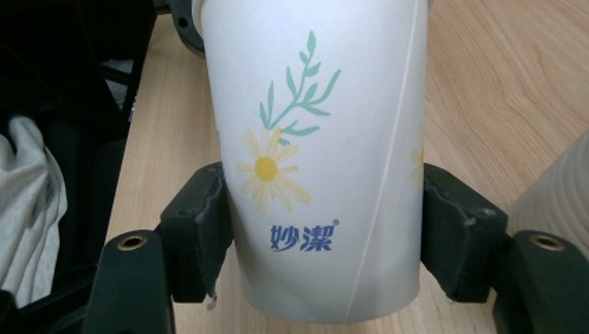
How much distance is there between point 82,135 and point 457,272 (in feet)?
1.201

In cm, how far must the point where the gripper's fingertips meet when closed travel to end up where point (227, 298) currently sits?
11.0

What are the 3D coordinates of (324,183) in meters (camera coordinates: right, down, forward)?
(0.007, 0.004, 0.069)

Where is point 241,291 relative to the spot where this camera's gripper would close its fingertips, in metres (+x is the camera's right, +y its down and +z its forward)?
(-0.040, 0.068, 0.068)

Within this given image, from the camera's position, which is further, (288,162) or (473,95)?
(473,95)

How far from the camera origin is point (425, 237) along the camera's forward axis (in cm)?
8.4

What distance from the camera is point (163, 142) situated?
25.9 cm

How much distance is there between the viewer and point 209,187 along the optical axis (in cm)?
7.9

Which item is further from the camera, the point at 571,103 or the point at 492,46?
the point at 492,46

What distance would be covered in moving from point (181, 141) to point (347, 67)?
221 millimetres

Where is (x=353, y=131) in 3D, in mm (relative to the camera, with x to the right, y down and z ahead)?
(13, -8, 66)

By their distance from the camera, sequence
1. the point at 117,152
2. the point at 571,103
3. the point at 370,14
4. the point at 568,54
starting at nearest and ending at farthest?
1. the point at 370,14
2. the point at 571,103
3. the point at 568,54
4. the point at 117,152

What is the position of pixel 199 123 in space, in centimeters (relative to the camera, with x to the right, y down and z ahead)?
(-8.3, -3.8, 26.4)

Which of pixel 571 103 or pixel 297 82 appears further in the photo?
pixel 571 103

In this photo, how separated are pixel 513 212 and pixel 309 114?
139 millimetres

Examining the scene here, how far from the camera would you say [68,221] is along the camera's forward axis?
0.237 meters

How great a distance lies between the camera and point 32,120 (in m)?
0.298

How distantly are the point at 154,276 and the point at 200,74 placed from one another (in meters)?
0.276

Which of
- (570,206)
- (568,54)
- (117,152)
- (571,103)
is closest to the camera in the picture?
(570,206)

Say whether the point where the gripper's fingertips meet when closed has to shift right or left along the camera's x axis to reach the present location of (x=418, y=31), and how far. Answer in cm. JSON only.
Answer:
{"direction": "right", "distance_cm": 1.9}

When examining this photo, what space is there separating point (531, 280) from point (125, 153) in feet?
0.927

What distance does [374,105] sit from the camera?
0.215ft

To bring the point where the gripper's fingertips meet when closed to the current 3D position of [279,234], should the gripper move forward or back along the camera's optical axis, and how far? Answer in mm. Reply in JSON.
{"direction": "back", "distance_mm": 38}

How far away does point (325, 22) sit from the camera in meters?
0.060

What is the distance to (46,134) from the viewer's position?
0.972 feet

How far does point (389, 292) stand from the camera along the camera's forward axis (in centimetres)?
7.8

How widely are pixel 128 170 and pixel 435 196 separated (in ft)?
0.807
